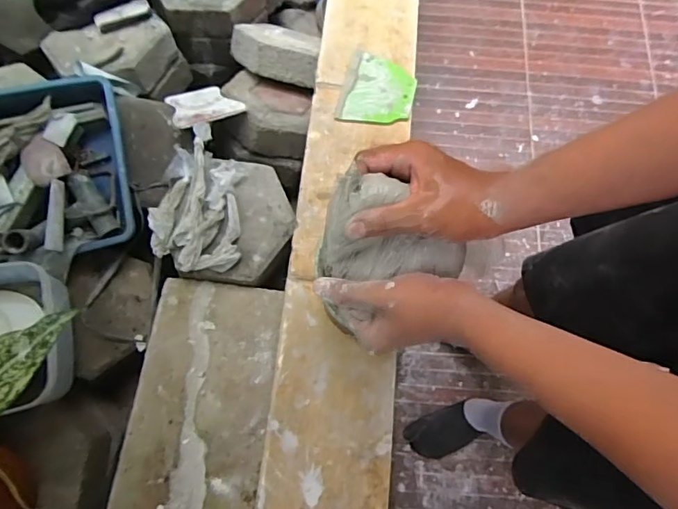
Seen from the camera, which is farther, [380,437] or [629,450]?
[380,437]

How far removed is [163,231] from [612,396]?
0.608 metres

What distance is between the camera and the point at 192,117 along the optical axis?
2.581ft

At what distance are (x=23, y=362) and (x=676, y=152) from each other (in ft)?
1.851

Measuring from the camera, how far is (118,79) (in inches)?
31.42

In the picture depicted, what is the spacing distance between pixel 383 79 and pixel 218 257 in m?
0.360

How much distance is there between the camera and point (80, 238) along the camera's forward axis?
2.354 feet

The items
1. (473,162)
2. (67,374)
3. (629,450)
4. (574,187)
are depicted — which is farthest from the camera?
(473,162)

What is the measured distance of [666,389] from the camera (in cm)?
28.3

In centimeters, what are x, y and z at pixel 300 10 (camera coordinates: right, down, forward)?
(-9.6, -61.1, 119.1)

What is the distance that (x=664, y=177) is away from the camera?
0.305 m

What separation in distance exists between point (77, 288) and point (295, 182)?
41.5 centimetres

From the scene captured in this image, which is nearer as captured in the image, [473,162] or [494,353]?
[494,353]

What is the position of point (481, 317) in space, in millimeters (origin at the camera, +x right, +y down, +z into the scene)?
(103, 46, 345)

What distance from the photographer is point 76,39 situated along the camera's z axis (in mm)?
829

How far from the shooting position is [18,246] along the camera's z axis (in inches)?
26.12

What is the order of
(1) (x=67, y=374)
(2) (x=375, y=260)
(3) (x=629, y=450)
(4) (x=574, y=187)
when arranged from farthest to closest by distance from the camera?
(1) (x=67, y=374) → (2) (x=375, y=260) → (4) (x=574, y=187) → (3) (x=629, y=450)

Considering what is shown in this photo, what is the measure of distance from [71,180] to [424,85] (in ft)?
3.413

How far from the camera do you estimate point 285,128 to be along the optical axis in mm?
831

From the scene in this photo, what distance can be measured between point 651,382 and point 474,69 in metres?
1.334

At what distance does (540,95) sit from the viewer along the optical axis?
1.416 meters

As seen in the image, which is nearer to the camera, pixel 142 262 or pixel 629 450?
pixel 629 450

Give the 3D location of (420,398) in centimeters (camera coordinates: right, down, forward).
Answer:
(19.7, 34.7, 114.7)
